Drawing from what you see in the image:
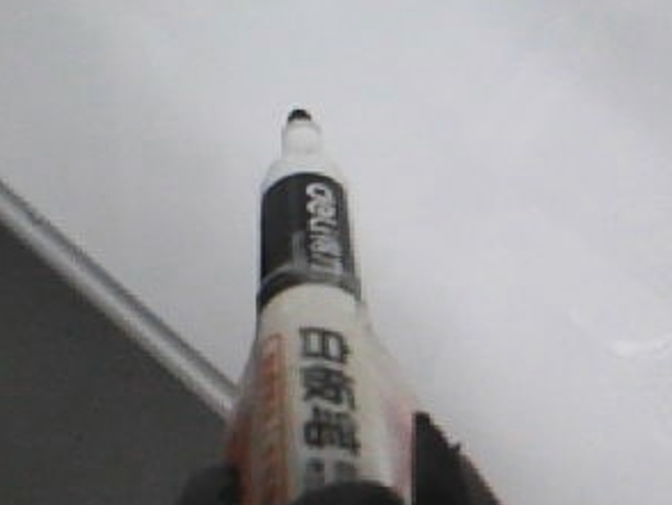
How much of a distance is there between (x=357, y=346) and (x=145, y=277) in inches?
12.90

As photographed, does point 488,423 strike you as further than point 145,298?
No

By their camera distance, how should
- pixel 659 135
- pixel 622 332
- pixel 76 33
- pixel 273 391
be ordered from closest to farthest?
1. pixel 273 391
2. pixel 659 135
3. pixel 622 332
4. pixel 76 33

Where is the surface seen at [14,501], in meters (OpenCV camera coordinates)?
(-0.313, 0.242, 1.098)

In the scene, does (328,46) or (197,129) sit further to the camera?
(197,129)

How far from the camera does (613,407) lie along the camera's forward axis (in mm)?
352

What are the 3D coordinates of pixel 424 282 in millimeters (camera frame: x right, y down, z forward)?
(29, 10, 377)

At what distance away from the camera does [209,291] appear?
43.7 cm

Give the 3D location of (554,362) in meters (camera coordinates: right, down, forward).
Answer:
(0.069, 0.035, 0.359)

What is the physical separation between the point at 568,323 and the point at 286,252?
0.688 ft

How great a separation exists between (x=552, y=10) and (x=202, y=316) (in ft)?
0.640

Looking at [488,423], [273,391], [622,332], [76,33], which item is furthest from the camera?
[76,33]

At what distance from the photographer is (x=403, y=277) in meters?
0.381

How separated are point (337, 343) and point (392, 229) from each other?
0.797 feet

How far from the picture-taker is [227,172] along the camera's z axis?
408 millimetres

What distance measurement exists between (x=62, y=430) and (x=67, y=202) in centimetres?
70.7

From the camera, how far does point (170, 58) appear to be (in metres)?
0.403

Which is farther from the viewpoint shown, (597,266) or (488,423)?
(488,423)

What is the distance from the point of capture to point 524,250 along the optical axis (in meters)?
0.349

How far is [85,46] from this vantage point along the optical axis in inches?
16.70

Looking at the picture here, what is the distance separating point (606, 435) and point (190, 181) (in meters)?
0.175

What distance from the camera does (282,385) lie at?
126 mm

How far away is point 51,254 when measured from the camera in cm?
47.9
